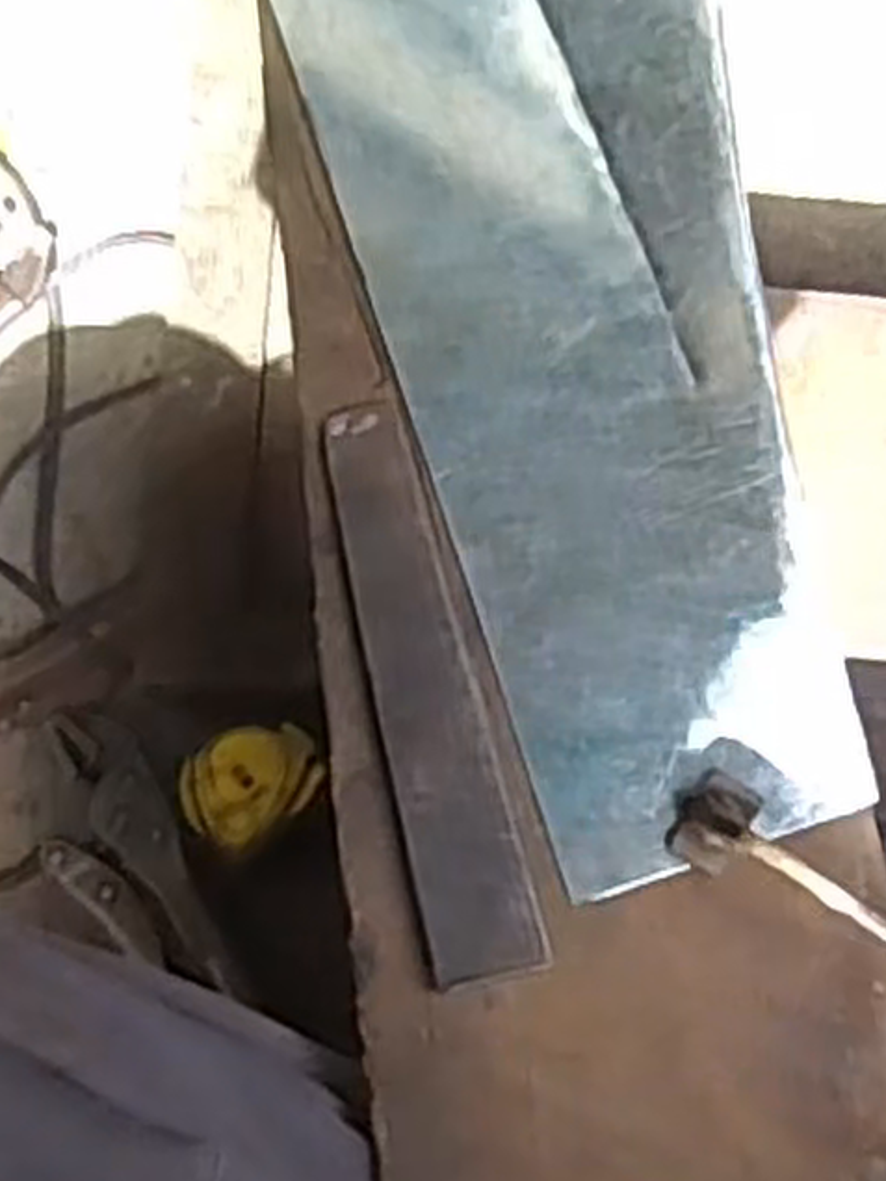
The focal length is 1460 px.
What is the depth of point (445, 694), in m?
0.43
